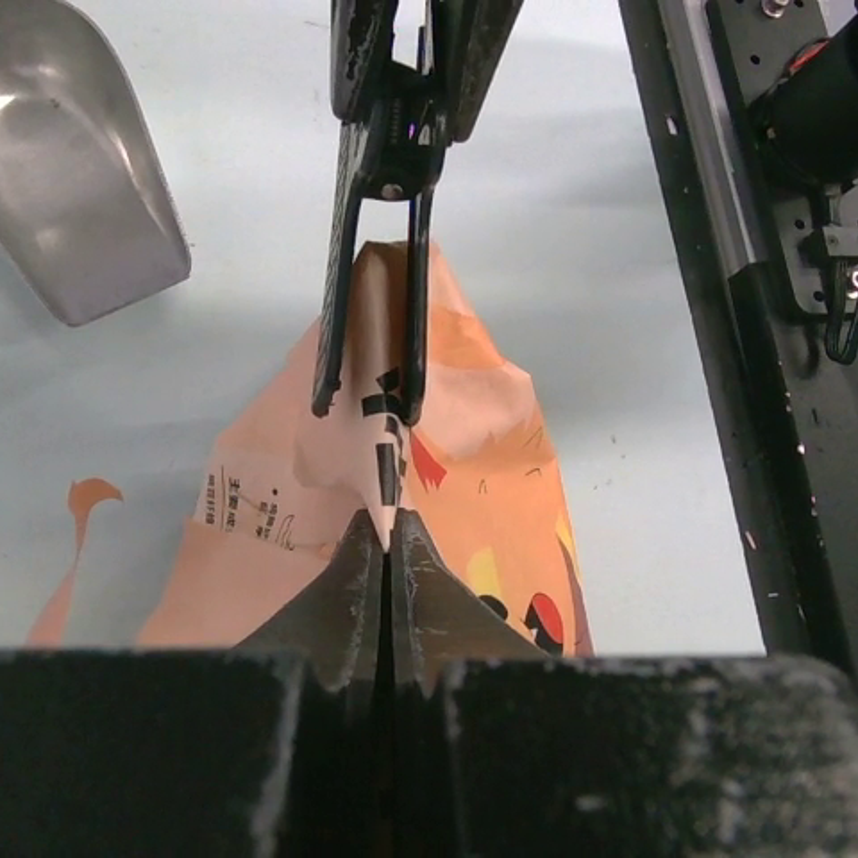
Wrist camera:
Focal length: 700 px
fingertip-to-grey metal scoop at (x=15, y=90) lateral offset = Left 15.9 cm.
forward reach from the fingertips to the grey metal scoop at (x=15, y=90) = 21.8 cm.
